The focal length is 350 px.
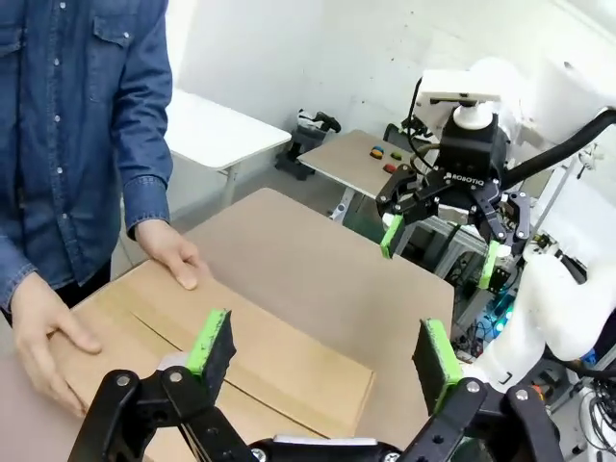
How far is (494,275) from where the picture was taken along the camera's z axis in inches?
61.34

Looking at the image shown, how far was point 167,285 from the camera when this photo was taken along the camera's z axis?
17.43 inches

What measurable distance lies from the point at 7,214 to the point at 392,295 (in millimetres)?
761

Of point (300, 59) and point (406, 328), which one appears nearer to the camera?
point (406, 328)

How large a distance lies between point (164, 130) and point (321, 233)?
18.35 inches

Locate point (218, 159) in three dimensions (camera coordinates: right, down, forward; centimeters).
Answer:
(-28.2, -24.1, 105.5)

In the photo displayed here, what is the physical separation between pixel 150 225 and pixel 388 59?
9.264 feet

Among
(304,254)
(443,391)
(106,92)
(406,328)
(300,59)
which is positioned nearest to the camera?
(443,391)

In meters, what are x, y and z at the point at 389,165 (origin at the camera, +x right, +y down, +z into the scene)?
(0.468, -0.409, 1.952)

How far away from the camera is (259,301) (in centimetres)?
61.8

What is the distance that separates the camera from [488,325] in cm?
190.1

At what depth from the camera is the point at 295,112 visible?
3134mm

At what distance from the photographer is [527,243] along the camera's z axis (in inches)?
57.90

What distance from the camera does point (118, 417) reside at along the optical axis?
0.075m

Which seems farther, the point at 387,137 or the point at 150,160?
the point at 387,137

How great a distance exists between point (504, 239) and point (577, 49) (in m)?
3.058

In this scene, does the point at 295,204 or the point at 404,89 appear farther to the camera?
the point at 404,89

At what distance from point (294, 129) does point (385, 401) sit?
279.8cm

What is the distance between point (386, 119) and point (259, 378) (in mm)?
2884

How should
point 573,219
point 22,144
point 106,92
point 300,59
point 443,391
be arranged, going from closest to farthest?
point 443,391
point 22,144
point 106,92
point 573,219
point 300,59

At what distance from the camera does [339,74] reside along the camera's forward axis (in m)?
2.894

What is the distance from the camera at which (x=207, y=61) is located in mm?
1782

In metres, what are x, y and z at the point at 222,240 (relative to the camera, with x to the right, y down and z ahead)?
(-0.183, 0.009, 0.735)
